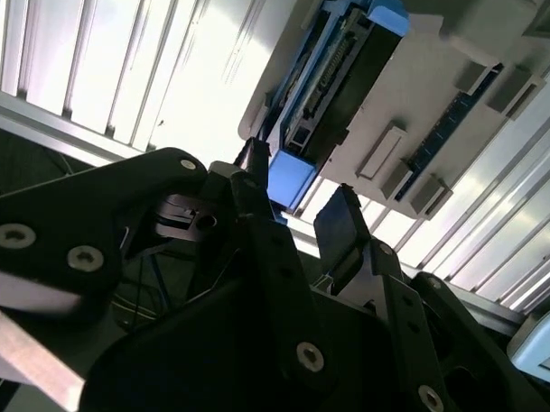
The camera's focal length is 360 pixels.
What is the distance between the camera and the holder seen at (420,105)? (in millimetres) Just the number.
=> 309
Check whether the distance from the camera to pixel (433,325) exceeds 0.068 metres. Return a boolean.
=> true
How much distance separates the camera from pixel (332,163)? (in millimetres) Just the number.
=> 337
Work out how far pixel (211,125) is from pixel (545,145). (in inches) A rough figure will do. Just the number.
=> 12
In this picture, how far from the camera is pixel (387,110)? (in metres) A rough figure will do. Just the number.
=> 0.31
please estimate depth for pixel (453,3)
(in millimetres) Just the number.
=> 163
